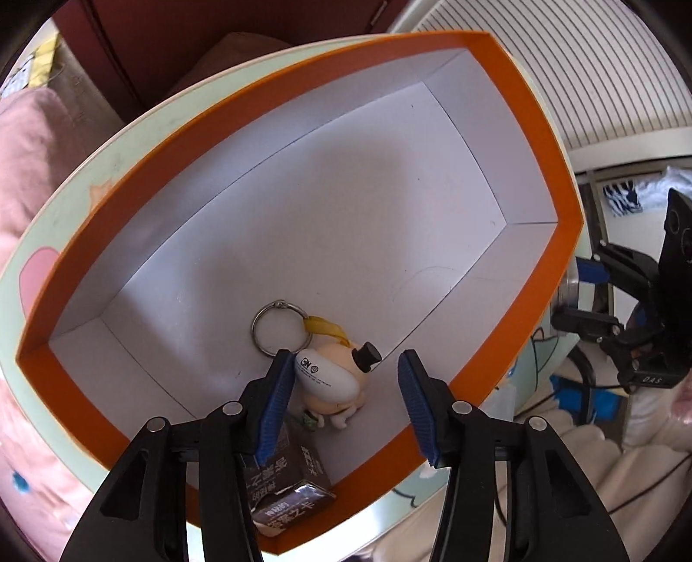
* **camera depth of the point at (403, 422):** 4.5 inches
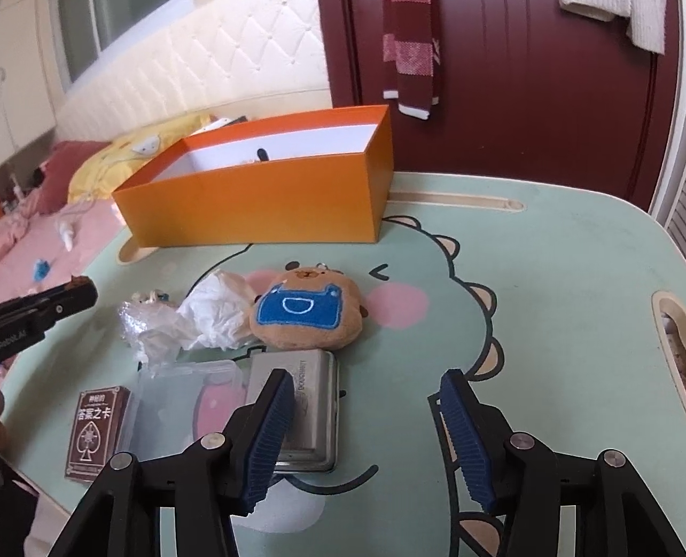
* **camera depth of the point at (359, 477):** 4.5 inches
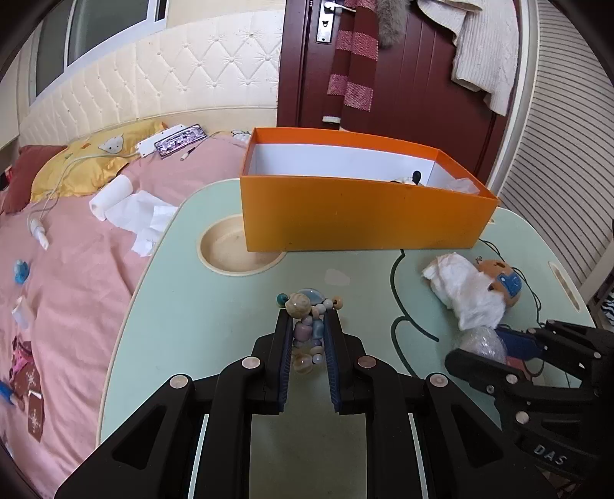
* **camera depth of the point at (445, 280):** 5.8 inches
